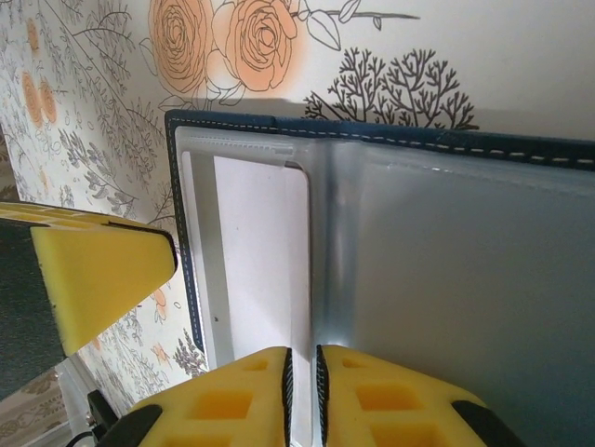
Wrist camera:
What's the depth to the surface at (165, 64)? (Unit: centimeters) Approximately 13.1 cm.
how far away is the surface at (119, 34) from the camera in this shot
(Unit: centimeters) Approximately 14.9 cm.
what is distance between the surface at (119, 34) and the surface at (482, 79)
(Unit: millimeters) Approximately 148 mm.
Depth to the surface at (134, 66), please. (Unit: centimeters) Approximately 14.8 cm.
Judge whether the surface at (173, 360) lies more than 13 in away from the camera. No.
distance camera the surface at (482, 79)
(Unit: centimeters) Approximately 6.3 cm.
